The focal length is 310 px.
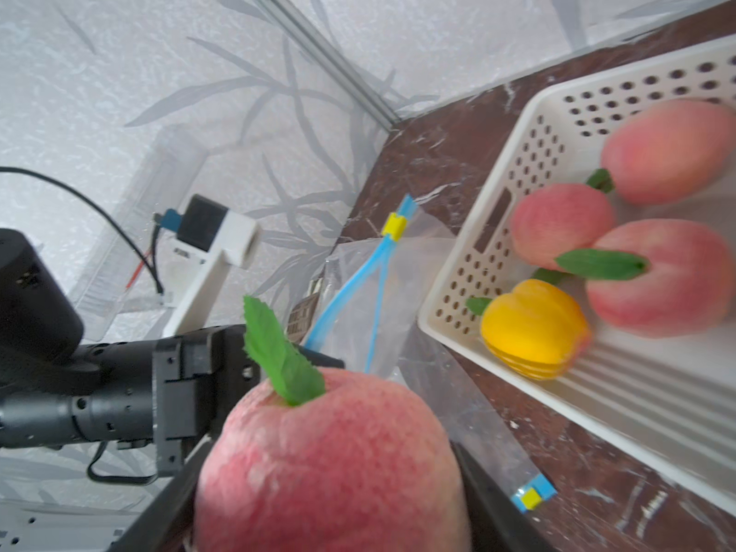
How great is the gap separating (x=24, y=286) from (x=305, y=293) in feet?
2.035

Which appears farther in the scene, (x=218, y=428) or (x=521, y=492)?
(x=521, y=492)

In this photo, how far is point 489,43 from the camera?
508 millimetres

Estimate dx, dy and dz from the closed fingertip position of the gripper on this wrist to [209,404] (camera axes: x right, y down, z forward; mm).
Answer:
(-78, 16, 71)

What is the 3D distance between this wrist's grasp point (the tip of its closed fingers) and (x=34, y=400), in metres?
0.184

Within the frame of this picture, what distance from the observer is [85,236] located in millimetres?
496

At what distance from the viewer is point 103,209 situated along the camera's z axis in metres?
0.502

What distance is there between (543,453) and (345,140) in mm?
660

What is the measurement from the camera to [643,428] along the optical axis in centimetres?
24.7

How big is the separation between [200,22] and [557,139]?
0.614 meters

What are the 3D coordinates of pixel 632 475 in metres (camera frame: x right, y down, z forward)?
(0.182, 0.130, 0.241)

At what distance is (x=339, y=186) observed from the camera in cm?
74.5

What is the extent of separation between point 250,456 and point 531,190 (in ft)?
1.221

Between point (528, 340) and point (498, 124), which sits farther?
point (498, 124)

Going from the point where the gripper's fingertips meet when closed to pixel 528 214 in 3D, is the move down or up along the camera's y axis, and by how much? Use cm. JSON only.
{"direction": "up", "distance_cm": 10.3}

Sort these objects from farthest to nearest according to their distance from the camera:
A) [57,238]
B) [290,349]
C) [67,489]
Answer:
[67,489] > [57,238] > [290,349]

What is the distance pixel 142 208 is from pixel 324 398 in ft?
2.098

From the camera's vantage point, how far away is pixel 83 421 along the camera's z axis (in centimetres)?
15.4

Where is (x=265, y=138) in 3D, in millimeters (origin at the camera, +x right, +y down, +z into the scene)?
(-221, -272, 634)

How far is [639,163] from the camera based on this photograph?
26.2cm

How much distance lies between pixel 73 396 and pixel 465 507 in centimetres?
20.0

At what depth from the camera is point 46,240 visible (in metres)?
0.467

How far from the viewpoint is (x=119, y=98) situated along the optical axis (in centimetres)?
49.0

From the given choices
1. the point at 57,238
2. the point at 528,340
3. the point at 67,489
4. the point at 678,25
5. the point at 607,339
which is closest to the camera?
the point at 528,340

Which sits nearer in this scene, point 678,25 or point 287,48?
point 678,25

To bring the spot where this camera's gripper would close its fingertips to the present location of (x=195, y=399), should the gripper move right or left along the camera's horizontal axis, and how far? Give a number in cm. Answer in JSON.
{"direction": "left", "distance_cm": 7.7}

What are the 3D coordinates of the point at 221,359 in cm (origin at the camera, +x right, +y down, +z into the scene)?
(-8.5, 4.5, 16.9)
